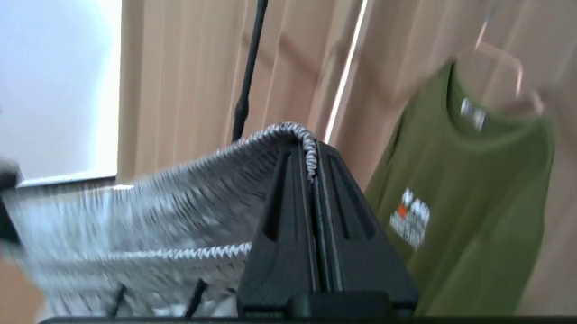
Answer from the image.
How far away does the spot at 370,63 sit from the point where this was shot? Roughly is fine. Tell me briefly. Answer: Roughly 66 cm.
Next: the spot at 517,208 or the spot at 220,124, which is closer to the camera? Tell me briefly. Answer: The spot at 517,208, it seems.
If I'm looking through this camera, how far away is the spot at 395,152? Roughly is fine. Tell me briefly. Answer: 58 cm from the camera.
Would the spot at 534,155 be farther from the viewpoint than the spot at 181,145? Return a boolean. Answer: false
I want to know how far the spot at 477,291 is from the camera. Roughly is fine. Tell me briefly. Answer: Depth: 25 cm.
How far apart are the spot at 477,291 and the spot at 370,63 in real space, point to point? Roughly is fine. Tell me briefly. Answer: Approximately 53 cm.
